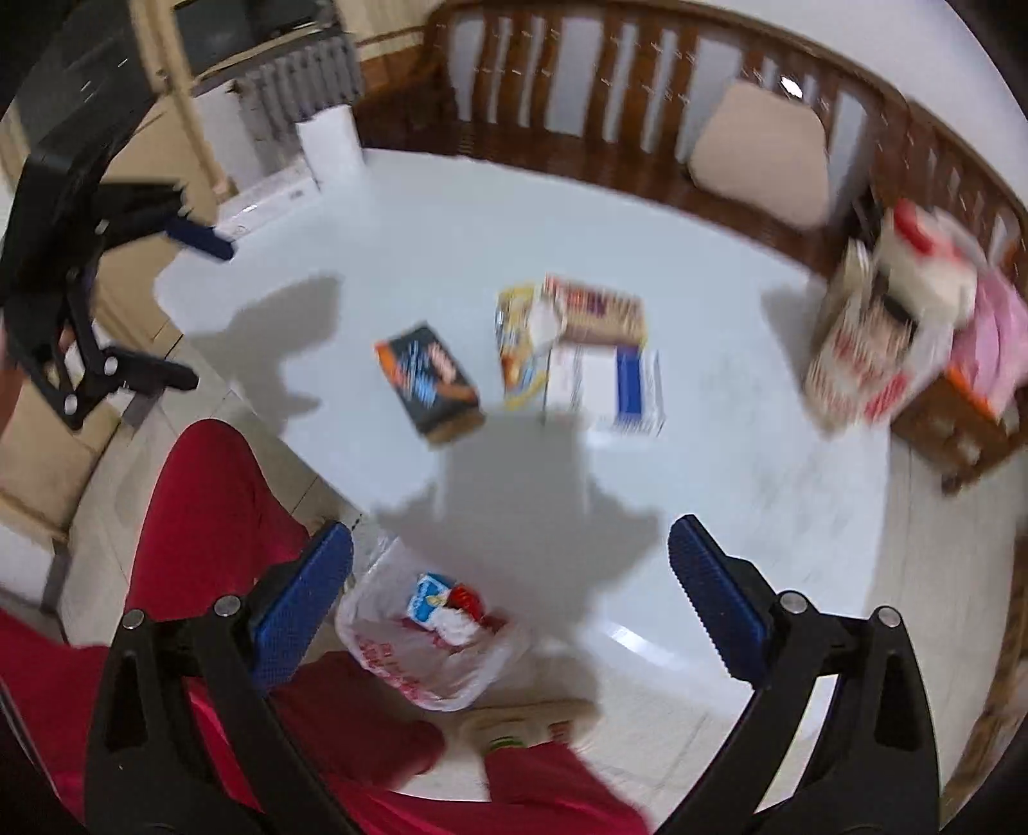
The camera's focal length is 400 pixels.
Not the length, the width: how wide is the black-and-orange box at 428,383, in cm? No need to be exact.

5 centimetres

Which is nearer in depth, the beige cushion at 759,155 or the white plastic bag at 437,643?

the white plastic bag

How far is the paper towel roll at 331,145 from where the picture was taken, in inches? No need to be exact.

19 inches

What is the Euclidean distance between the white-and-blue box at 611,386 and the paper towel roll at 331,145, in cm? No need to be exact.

60 centimetres

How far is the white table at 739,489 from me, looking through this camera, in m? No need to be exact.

0.25 metres

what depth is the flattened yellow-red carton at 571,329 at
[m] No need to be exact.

0.29 metres

